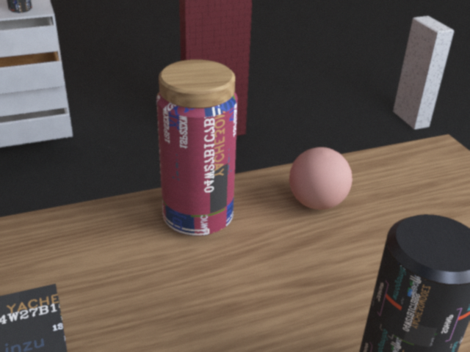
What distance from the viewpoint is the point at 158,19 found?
3397 mm

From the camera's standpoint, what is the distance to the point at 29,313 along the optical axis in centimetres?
40.6

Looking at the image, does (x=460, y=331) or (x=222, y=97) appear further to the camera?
(x=222, y=97)

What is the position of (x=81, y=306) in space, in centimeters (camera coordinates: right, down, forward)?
(-11.5, 9.8, 43.1)

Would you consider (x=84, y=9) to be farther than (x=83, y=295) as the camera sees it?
Yes

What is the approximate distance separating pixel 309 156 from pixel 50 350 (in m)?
0.263

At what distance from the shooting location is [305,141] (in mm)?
2320

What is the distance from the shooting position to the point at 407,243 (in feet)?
0.976

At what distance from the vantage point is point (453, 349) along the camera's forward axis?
0.316 m

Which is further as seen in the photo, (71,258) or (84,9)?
(84,9)

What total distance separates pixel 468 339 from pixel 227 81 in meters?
0.257

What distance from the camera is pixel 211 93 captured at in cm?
42.0

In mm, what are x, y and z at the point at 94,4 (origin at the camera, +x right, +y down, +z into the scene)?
(-872, -1067, 3581)

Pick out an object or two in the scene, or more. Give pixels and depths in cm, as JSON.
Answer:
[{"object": "ball", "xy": [320, 178], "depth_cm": 49.9}]

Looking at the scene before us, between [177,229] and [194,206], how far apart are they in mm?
34

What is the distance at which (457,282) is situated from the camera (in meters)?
0.281

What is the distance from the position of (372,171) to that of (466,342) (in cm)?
21.6

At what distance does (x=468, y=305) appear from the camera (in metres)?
0.294
